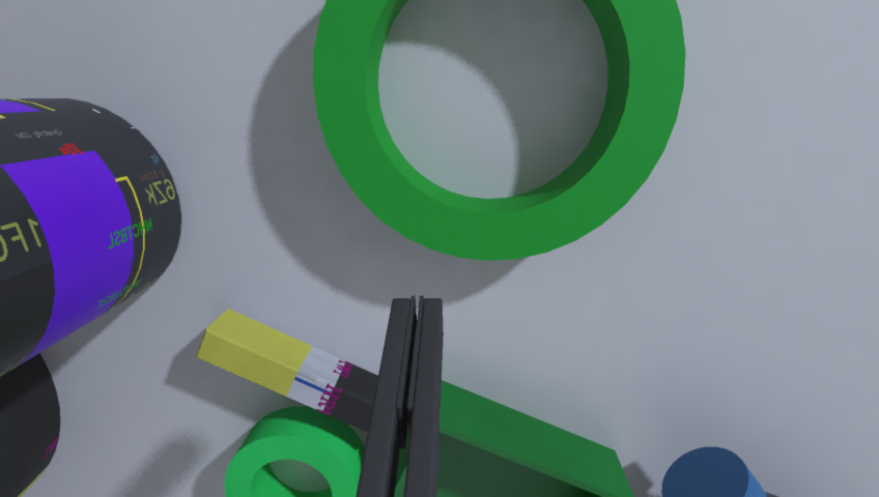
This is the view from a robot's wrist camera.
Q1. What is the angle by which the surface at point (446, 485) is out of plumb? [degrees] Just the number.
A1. 90

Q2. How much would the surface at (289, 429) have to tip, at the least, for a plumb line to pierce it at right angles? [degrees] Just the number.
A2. 90

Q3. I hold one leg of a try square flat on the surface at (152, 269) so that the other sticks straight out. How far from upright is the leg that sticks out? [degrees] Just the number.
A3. 89

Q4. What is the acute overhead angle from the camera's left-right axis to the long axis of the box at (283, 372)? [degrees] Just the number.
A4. 26

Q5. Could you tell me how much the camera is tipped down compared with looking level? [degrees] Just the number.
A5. 73

